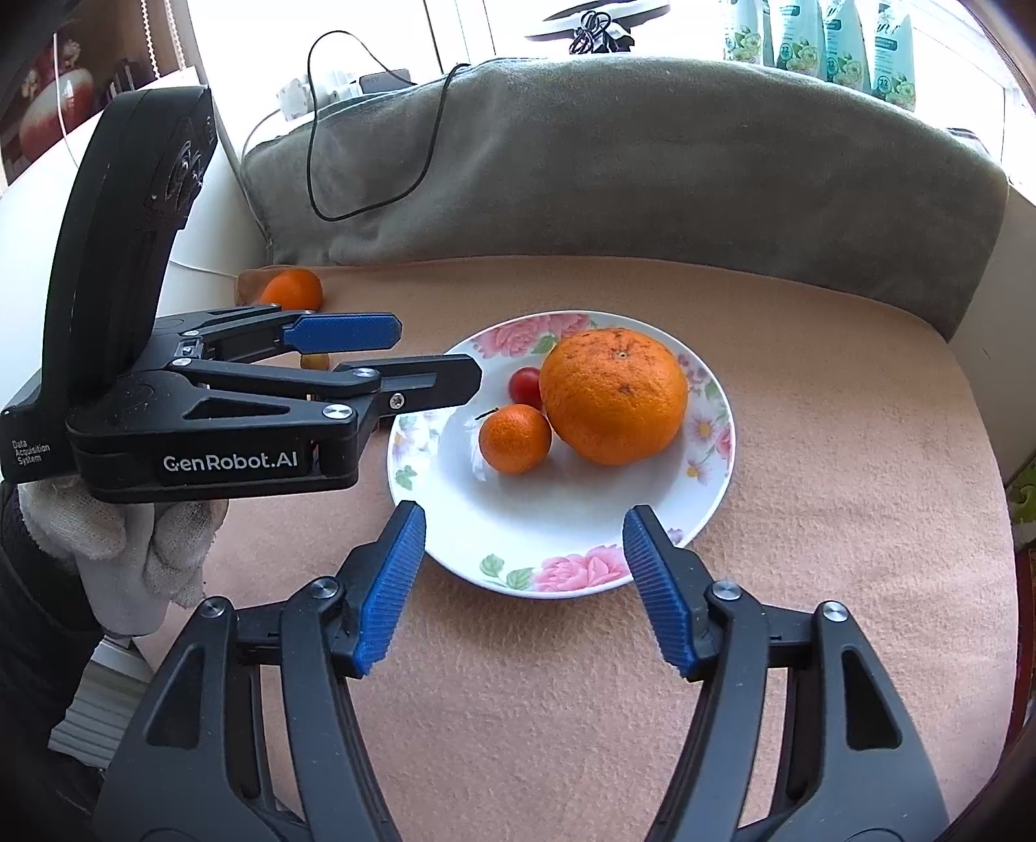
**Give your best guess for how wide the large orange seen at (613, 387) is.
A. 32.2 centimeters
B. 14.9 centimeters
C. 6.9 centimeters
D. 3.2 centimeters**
C

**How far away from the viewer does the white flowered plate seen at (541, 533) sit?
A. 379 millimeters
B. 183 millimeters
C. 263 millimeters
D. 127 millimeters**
B

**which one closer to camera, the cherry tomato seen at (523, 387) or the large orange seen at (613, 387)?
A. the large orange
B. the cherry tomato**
A

